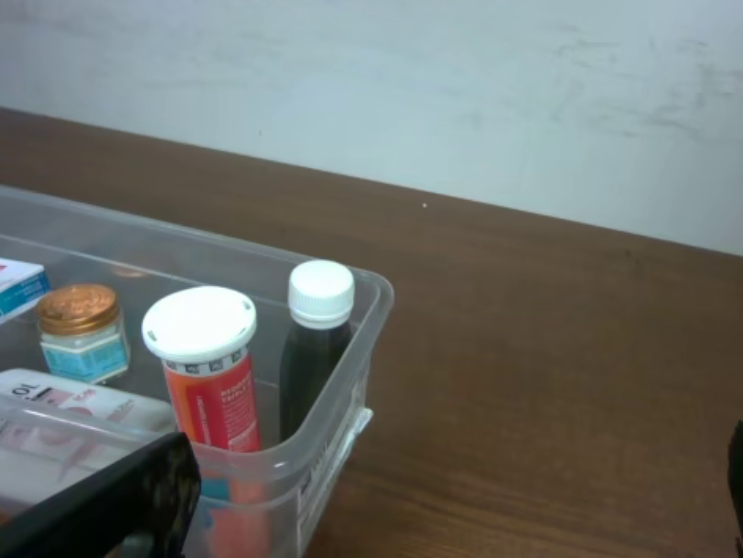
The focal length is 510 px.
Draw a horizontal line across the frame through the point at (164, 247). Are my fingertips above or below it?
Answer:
In the frame, the fingertips are below the point at (164, 247).
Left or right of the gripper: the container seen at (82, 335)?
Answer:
My answer: left.
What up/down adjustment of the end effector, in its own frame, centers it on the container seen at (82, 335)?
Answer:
Move the gripper 7.7 cm down.
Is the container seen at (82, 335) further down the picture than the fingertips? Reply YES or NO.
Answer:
NO.
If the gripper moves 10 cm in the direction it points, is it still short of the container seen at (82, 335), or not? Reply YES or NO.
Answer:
YES
